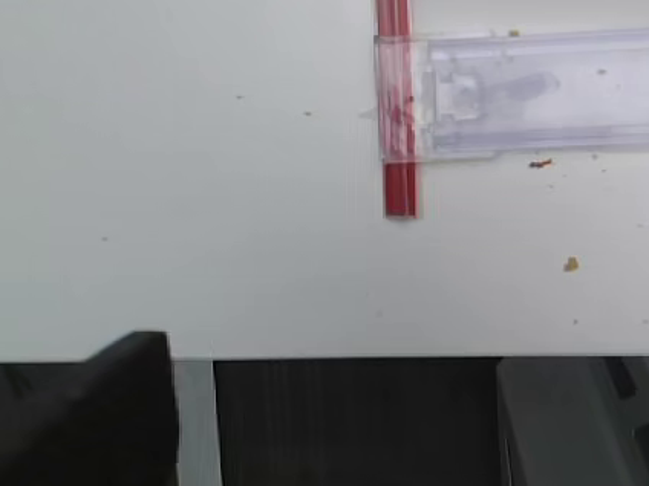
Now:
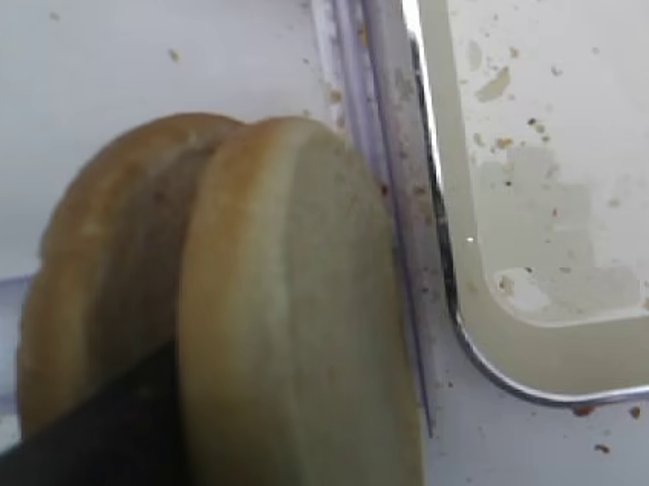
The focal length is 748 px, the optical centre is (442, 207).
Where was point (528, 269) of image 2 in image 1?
out of view
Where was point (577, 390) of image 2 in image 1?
out of view
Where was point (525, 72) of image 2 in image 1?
out of view
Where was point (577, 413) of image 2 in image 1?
out of view
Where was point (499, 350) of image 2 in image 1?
out of view
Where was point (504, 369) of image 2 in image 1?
out of view
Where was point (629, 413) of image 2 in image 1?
out of view
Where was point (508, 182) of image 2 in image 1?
out of view
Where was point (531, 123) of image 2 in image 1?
out of view
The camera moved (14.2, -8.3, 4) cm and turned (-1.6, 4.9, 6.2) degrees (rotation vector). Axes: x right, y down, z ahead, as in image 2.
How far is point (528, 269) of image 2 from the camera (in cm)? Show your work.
In image 1: out of view, so can't triangulate
Depth: about 19.6 cm
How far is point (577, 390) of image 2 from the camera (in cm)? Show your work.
In image 1: out of view, so can't triangulate
Depth: about 17.6 cm
